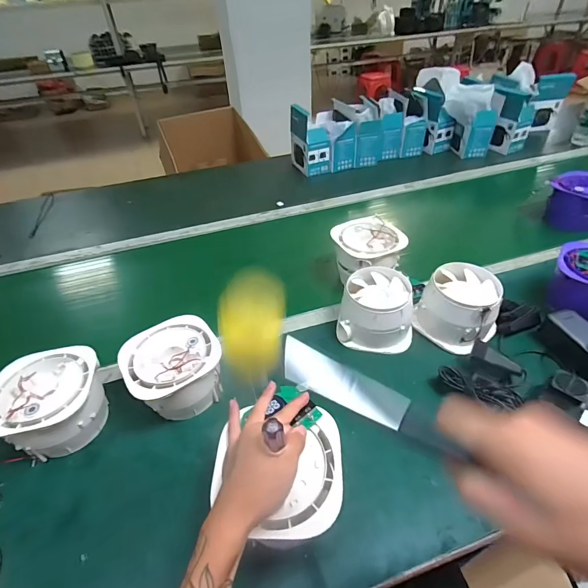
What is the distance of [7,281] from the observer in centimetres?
105.4

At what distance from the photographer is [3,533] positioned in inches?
17.46

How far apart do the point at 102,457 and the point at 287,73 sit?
2.20 metres

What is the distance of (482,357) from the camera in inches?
21.88

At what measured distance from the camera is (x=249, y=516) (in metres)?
0.31

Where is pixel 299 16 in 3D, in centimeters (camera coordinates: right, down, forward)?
(3.2, -148.6, 189.0)

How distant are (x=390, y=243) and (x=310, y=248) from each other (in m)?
0.62

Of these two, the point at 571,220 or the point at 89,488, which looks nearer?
the point at 89,488

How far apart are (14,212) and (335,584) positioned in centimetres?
120.9

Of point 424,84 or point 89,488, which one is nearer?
point 89,488

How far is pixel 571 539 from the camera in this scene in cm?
16.6

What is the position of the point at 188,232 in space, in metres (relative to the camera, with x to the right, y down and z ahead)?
(-0.283, -0.165, 0.952)

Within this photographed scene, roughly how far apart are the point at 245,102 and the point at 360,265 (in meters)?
1.84

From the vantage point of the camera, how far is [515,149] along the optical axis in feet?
4.02

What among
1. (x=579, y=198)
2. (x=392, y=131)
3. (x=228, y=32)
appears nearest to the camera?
(x=579, y=198)

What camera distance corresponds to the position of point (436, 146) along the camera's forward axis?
1220mm

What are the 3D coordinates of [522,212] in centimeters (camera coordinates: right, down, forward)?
(61.9, -22.2, 95.5)

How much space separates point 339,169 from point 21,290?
108.0cm

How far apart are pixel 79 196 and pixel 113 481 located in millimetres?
988

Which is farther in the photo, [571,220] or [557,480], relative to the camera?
[571,220]

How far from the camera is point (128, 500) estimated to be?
465 millimetres

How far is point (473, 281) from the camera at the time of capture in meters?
0.63

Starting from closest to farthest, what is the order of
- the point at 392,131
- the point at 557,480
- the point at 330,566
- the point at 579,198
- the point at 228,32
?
the point at 557,480, the point at 330,566, the point at 579,198, the point at 392,131, the point at 228,32
